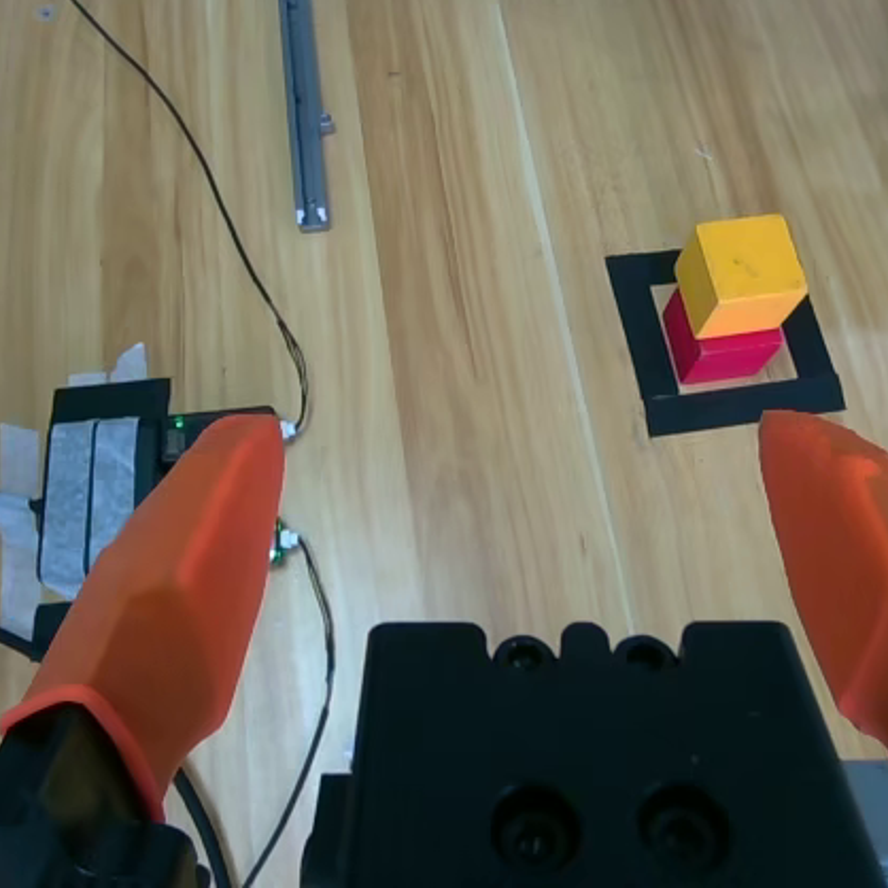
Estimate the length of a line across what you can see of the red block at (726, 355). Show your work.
Physical span ≈ 5.0 cm
Edges: (665, 331), (762, 369)
Span in the image = sqrt((762 - 665)^2 + (369 - 331)^2) = 104 px
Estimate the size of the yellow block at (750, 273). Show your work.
Physical span ≈ 5.2 cm
Edges: (679, 284), (799, 267)
Span in the image = sqrt((799 - 679)^2 + (284 - 267)^2) = 121 px
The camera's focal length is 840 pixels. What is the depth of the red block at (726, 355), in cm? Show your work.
Distance = focal length * physical span / span in the image = 840 * 5.0 / 104 = 40.4 cm
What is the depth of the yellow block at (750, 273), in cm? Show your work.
Distance = focal length * physical span / span in the image = 840 * 5.2 / 121 = 36.1 cm
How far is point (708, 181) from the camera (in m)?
0.46
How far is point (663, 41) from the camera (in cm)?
49.8
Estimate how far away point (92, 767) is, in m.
0.08
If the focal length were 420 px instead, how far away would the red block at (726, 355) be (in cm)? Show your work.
Distance = focal length * physical span / span in the image = 420 * 5.0 / 104 = 20.2 cm
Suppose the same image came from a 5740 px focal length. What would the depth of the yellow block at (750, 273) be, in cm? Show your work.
Distance = focal length * physical span / span in the image = 5740 * 5.2 / 121 = 246.7 cm
